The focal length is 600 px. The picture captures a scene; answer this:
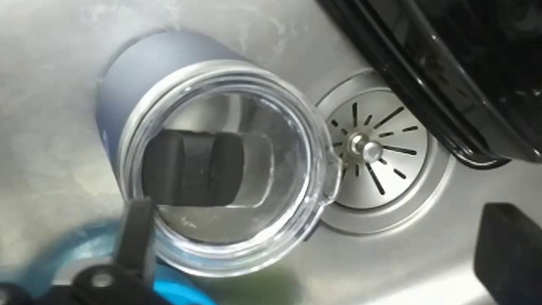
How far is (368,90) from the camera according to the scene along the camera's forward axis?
0.389 m

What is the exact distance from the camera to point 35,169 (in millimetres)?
329

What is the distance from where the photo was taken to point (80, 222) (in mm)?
349

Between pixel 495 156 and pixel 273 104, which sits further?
pixel 495 156

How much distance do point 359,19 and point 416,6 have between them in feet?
0.142

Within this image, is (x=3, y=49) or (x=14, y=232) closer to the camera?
(x=3, y=49)

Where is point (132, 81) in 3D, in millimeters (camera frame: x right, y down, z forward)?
(-64, -33, 268)

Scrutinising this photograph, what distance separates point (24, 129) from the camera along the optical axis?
320mm

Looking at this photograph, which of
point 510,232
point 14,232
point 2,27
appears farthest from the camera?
point 14,232

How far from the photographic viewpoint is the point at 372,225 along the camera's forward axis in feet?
1.386

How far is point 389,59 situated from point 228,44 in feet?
0.335

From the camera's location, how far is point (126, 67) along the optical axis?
0.294 metres

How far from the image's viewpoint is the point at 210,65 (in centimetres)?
24.5

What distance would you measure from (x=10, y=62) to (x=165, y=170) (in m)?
0.127

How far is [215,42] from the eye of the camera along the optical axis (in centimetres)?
32.0

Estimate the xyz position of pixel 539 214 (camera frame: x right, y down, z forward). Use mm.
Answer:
(198, 46, 467)

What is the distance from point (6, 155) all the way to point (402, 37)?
236 mm

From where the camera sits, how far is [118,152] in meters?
0.248

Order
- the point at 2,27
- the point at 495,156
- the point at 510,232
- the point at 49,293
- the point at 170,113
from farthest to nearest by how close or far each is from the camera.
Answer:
the point at 495,156, the point at 2,27, the point at 170,113, the point at 510,232, the point at 49,293

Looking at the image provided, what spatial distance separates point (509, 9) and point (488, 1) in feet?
0.048

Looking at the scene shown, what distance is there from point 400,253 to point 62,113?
25.5 centimetres

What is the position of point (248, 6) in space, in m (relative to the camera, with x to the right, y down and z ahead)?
(-0.013, -0.084, 0.340)

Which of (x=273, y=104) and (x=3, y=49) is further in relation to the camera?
(x=3, y=49)
